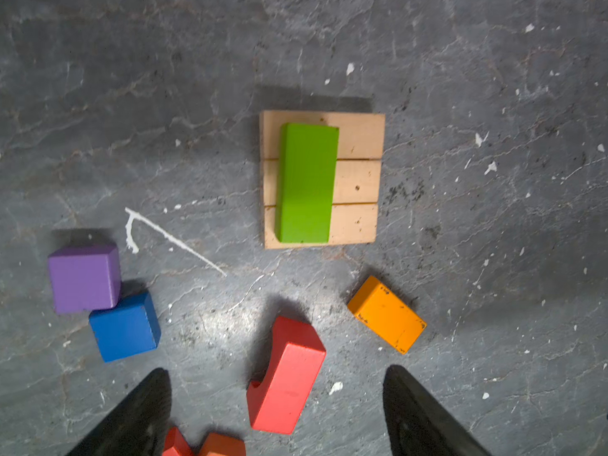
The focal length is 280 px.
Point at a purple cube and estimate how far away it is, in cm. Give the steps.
Pixel: (85, 269)
Opposite edges: (82, 247), (88, 309)
Apparent size = sqrt((88 - 82)^2 + (309 - 247)^2) = 62 px
Actual size: about 3.2 cm
Distance = focal length * actual size / apparent size = 280 * 3.2 / 62 = 14.5 cm
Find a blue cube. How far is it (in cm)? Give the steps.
Pixel: (126, 328)
Opposite edges: (118, 302), (133, 355)
Apparent size = sqrt((133 - 118)^2 + (355 - 302)^2) = 55 px
Actual size: about 3.1 cm
Distance = focal length * actual size / apparent size = 280 * 3.1 / 55 = 15.8 cm
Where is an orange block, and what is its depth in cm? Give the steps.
Pixel: (377, 307)
Opposite edges: (374, 331), (400, 299)
Apparent size = sqrt((400 - 374)^2 + (331 - 299)^2) = 41 px
Actual size: about 2.8 cm
Distance = focal length * actual size / apparent size = 280 * 2.8 / 41 = 19.1 cm
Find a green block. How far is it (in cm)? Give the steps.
Pixel: (305, 191)
Opposite edges: (278, 182), (333, 186)
Apparent size = sqrt((333 - 278)^2 + (186 - 182)^2) = 55 px
Actual size: about 3.1 cm
Distance = focal length * actual size / apparent size = 280 * 3.1 / 55 = 15.8 cm
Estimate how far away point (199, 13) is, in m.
0.149
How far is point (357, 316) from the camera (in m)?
0.198
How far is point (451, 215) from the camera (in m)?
0.214
